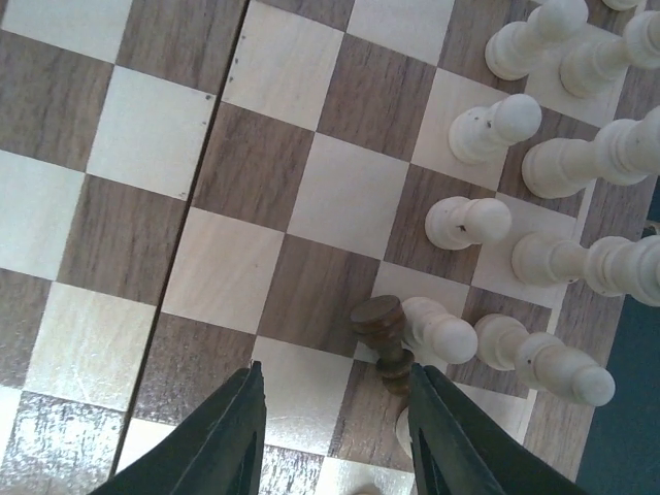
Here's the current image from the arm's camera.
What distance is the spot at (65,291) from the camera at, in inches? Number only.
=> 4.3
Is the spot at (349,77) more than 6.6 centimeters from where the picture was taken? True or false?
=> True
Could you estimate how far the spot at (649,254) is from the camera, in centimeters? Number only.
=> 8.4
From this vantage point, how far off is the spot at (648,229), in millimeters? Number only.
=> 142
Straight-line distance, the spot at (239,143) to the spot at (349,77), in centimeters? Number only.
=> 3.7
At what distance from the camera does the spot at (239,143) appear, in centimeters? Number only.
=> 11.4
